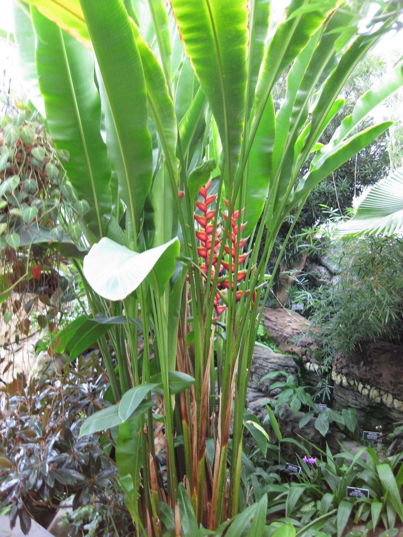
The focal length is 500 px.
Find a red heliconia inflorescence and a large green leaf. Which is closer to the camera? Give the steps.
Red heliconia inflorescence: pixel (215, 245), depth ≈ 211.1 cm
Large green leaf: pixel (75, 115), depth ≈ 181.2 cm
Compare the depths: 181.2 < 211.1
Closer to the camera: large green leaf
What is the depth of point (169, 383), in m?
1.880
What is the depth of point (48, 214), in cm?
188.1
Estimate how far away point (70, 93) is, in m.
1.777
